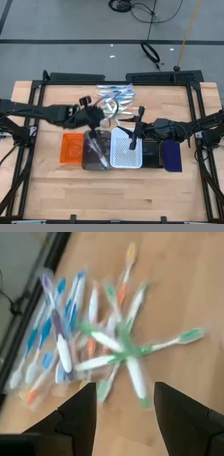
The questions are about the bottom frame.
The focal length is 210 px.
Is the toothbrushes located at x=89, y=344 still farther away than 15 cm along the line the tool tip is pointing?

yep

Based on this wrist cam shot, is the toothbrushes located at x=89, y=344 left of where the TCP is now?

yep

